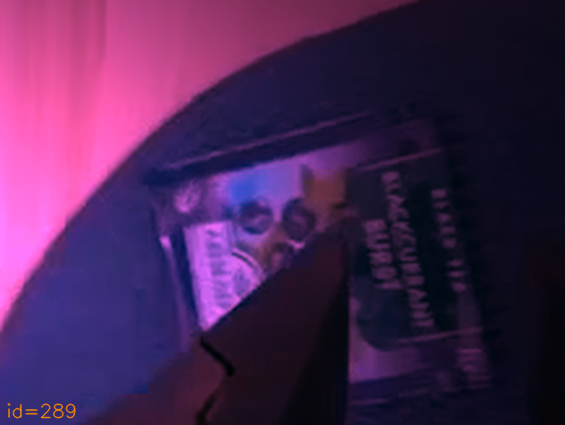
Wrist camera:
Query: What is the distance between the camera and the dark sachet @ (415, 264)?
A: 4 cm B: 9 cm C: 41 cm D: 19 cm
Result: D
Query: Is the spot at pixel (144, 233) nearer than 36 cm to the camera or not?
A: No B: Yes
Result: B
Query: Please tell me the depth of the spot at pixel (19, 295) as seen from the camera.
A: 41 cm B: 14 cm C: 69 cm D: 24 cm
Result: D
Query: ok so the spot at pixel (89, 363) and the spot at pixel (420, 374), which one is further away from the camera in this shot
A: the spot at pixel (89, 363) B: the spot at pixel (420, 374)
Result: A
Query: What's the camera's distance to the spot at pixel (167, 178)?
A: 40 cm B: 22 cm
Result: B
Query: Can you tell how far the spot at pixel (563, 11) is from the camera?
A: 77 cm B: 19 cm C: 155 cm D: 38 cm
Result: B
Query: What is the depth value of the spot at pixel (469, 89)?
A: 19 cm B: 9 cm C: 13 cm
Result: A
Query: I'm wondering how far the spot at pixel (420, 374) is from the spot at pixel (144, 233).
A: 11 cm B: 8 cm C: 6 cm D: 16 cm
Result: B
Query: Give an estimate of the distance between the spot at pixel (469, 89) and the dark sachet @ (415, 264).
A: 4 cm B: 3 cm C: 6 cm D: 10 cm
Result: A
